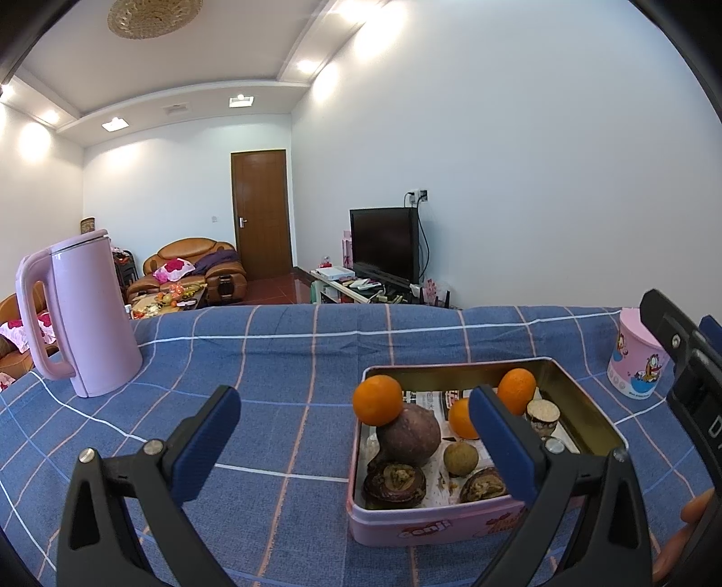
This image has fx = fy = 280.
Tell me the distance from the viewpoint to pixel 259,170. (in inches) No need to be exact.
147 inches.
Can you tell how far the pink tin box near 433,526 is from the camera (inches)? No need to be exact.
4 inches.
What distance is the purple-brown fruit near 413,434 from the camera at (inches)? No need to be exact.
7 inches.
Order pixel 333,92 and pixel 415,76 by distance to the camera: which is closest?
Pixel 415,76.
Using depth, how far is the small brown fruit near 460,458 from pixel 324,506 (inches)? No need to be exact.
4 inches.
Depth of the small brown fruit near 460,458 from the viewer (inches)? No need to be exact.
7 inches.
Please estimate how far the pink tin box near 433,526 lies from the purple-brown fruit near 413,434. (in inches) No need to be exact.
3 inches.
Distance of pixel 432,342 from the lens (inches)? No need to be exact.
12 inches.
